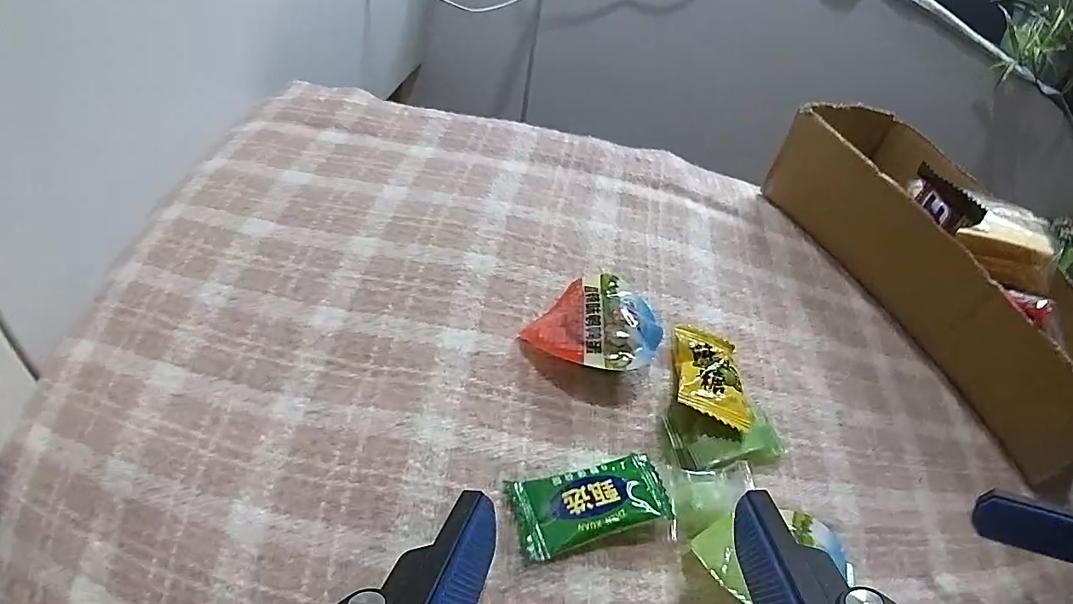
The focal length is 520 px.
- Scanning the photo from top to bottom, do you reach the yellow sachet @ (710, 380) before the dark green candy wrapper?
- yes
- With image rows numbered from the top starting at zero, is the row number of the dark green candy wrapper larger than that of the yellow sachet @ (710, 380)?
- yes
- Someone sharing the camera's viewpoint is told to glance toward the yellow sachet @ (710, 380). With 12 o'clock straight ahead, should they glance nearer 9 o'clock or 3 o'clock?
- 3 o'clock
